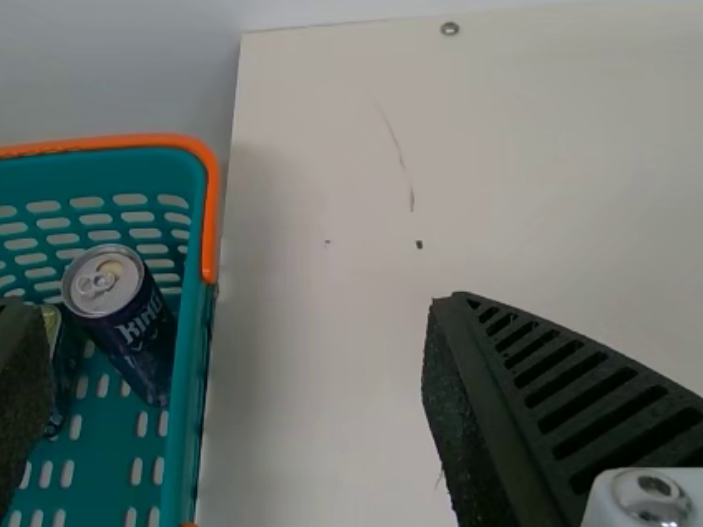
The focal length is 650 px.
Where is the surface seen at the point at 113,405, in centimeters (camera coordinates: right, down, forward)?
(-19.6, 11.7, 51.6)

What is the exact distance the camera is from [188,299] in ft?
1.066

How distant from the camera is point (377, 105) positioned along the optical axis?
18.97 inches

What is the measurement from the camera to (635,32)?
1.659 feet

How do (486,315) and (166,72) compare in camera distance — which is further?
(166,72)

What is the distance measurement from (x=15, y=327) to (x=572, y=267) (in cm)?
35.3

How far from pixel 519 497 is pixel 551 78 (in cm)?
45.5

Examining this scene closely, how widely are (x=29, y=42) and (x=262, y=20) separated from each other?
20.6 centimetres

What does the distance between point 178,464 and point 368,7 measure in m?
0.392

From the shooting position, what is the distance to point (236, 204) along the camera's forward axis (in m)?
0.440

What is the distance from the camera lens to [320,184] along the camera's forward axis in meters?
0.445

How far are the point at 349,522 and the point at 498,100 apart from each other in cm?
30.8

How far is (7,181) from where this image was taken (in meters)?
0.436

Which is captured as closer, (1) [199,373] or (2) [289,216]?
(1) [199,373]

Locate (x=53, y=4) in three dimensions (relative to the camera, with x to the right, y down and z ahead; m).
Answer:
(-0.244, -0.213, 0.502)

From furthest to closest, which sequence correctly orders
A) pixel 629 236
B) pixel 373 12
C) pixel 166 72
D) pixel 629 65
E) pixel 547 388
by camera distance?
pixel 166 72, pixel 373 12, pixel 629 65, pixel 629 236, pixel 547 388

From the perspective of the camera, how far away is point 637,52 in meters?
0.495

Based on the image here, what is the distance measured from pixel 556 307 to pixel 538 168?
10.4 cm

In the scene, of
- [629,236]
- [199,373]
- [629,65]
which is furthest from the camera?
[629,65]

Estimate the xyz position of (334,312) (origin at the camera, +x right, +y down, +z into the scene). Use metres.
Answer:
(-0.011, 0.029, 0.393)

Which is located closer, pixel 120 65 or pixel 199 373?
pixel 199 373

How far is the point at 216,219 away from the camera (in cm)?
36.0

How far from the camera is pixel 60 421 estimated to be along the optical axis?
1.641 feet
